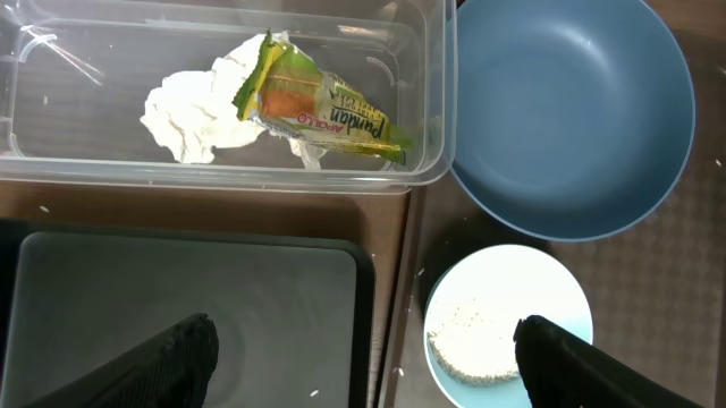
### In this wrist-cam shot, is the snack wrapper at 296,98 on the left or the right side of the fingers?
left

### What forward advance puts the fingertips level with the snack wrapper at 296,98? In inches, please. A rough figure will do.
7

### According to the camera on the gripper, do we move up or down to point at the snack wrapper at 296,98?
up

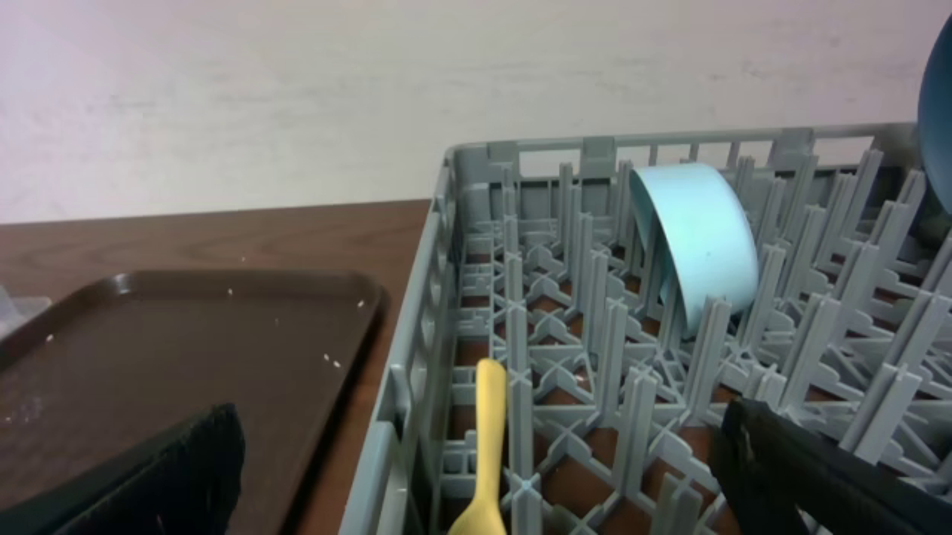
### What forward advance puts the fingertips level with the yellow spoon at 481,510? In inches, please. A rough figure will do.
3

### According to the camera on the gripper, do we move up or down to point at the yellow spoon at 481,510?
down

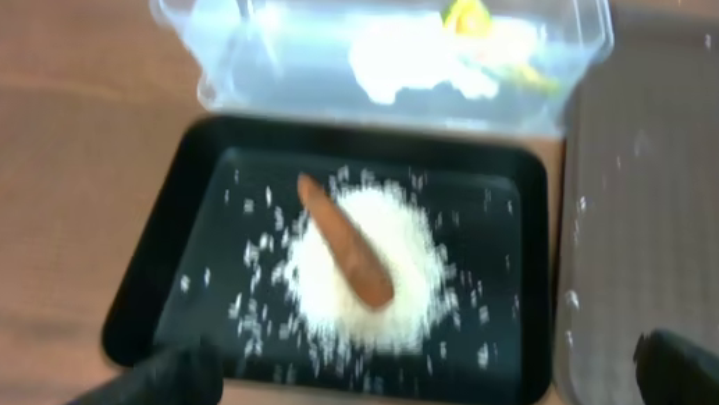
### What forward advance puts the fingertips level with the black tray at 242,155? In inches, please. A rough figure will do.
11

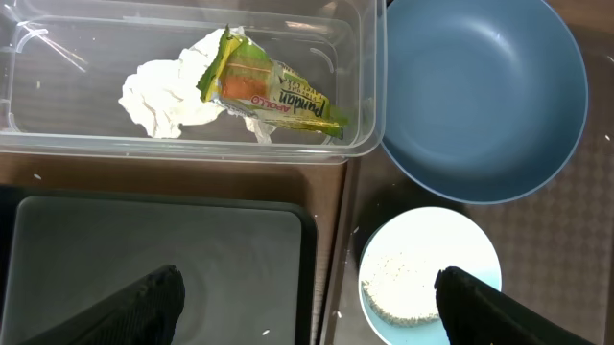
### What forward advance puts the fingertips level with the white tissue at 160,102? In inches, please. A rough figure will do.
7

